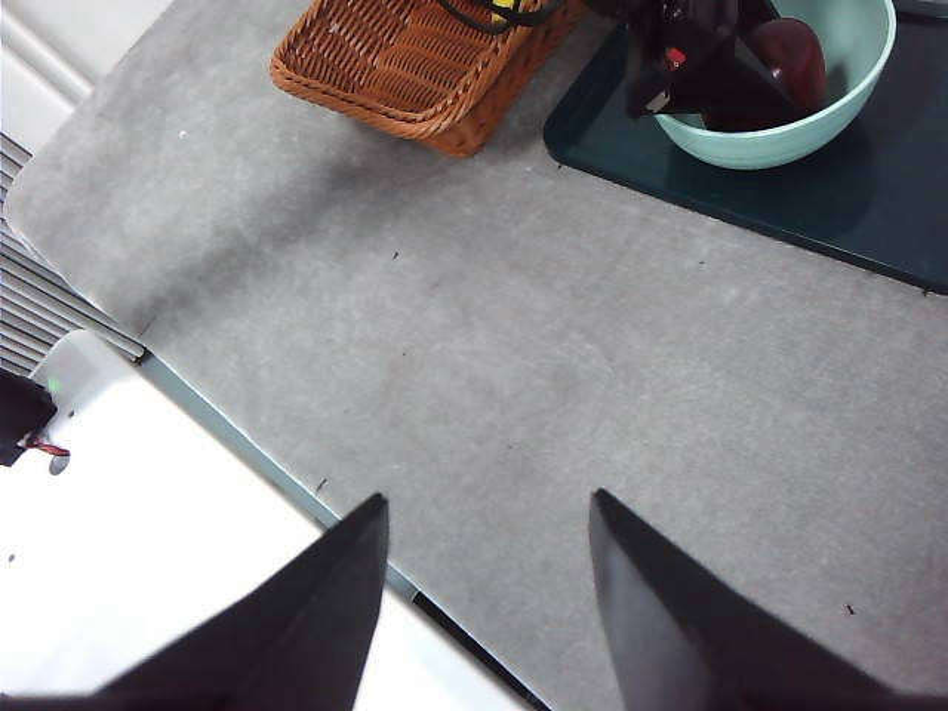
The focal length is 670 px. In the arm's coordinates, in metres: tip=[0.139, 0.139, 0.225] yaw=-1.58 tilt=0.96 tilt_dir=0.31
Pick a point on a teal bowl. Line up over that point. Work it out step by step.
Teal bowl: pixel (853, 30)
Spot straight below the gripper: (680, 643)
Error right in the picture ≈ 0.131 m
Error up in the picture ≈ 0.275 m
Picture right, in the arm's axes = (cos(yaw), sin(yaw)) = (cos(-1.58), sin(-1.58)) = (-0.009, -1.000)
Picture up, in the arm's axes = (-sin(yaw), cos(yaw)) = (1.000, -0.009)
Move = error right × picture right + error up × picture up = 0.131 × (-0.009, -1.000) + 0.275 × (1.000, -0.009) = (0.274, -0.133) m
Goal = tip + move = (0.139, 0.139) + (0.274, -0.133) = (0.413, 0.006) m
Distance to move = √(0.274² + (-0.133)²) = 0.305 m
Already lined up (within 0.02 m)? 0.305 ≥ 0.02, so no
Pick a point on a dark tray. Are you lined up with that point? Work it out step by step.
Dark tray: pixel (864, 200)
Spot straight below the gripper: (680, 643)
Error right in the picture ≈ 0.119 m
Error up in the picture ≈ 0.200 m
Picture right, in the arm's axes = (cos(yaw), sin(yaw)) = (cos(-1.58), sin(-1.58)) = (-0.009, -1.000)
Picture up, in the arm's axes = (-sin(yaw), cos(yaw)) = (1.000, -0.009)
Move = error right × picture right + error up × picture up = 0.119 × (-0.009, -1.000) + 0.200 × (1.000, -0.009) = (0.199, -0.121) m
Goal = tip + move = (0.139, 0.139) + (0.199, -0.121) = (0.338, 0.018) m
Distance to move = √(0.199² + (-0.121)²) = 0.233 m
Lined up (within 0.02 m)? 0.233 ≥ 0.02, so no
